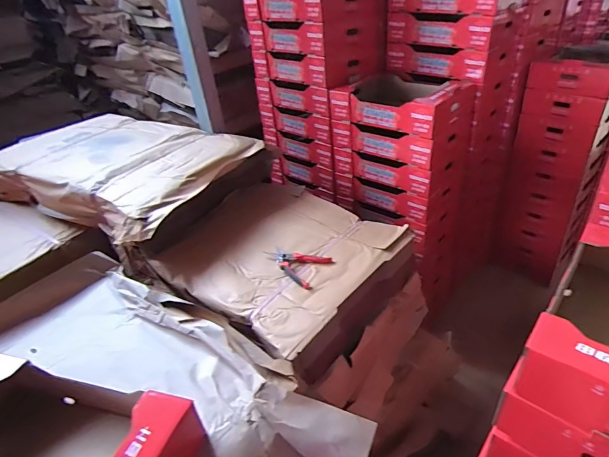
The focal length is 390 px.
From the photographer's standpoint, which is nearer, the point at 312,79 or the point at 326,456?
the point at 326,456

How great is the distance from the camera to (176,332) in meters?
0.869

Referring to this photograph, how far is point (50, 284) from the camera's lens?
971 mm

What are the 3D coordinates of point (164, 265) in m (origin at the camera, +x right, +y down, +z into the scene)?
(-0.359, 0.097, 1.052)

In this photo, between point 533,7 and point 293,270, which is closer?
point 293,270

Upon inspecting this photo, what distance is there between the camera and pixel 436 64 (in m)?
1.342

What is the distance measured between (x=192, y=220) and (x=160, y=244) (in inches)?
4.85

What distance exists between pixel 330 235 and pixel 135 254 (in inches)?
20.52

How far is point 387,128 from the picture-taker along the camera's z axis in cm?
123.4

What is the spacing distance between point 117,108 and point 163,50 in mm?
576

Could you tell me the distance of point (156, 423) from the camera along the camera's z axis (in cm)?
58.7

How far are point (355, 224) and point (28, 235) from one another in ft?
3.210

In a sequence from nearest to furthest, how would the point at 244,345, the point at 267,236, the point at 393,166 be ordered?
the point at 244,345, the point at 267,236, the point at 393,166

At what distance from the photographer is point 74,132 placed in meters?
1.476

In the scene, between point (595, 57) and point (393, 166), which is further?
point (595, 57)

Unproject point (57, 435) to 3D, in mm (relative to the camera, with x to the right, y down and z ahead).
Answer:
(-398, 337, 676)

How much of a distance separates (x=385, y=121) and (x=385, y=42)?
391 millimetres

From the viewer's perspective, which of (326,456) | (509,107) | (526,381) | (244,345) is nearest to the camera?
(526,381)

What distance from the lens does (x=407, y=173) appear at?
1.275 meters

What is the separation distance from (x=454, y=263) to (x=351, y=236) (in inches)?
31.36

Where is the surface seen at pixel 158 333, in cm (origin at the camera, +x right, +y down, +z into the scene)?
(-31.2, 22.8, 87.9)

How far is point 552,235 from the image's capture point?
1617 mm

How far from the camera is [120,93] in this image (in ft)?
8.197
